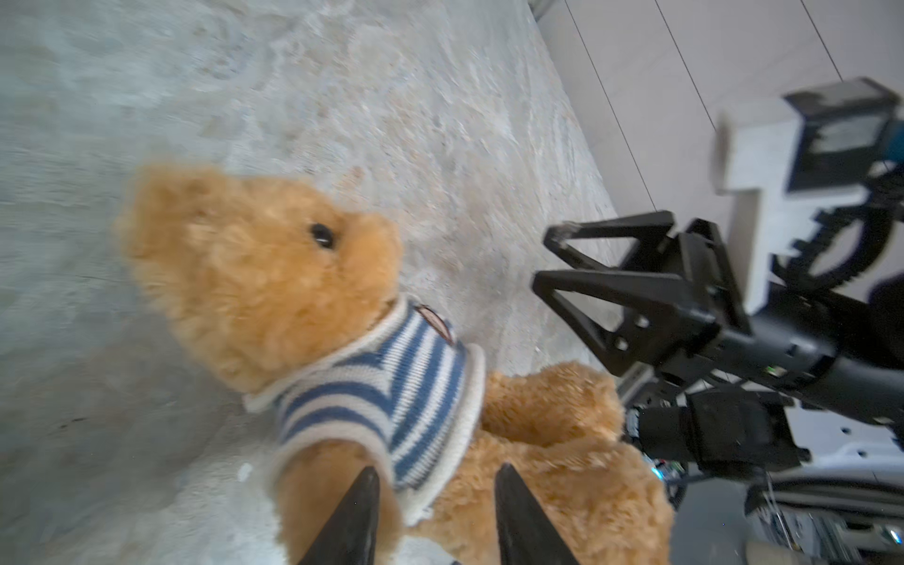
1. For the teddy bear to switch to the other side of the gripper, must it move left or right in the camera's view?
A. left
B. right
B. right
2. For the teddy bear to come late in a sideways sweep across the picture, which side should the sweep start on, right or left?
A. right
B. left
A. right
